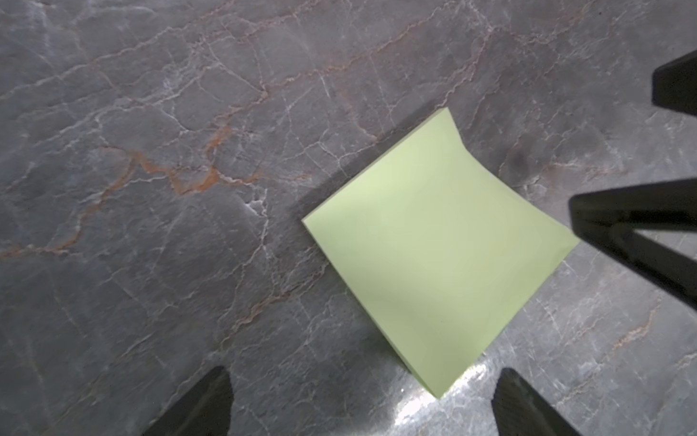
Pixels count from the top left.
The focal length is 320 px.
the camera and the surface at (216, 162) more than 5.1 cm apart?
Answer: Yes
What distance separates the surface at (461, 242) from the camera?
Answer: Approximately 12.8 cm
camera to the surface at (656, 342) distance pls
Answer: Approximately 15.8 cm
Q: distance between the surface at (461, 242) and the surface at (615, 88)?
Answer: Approximately 13.6 cm
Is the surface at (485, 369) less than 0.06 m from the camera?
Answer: No
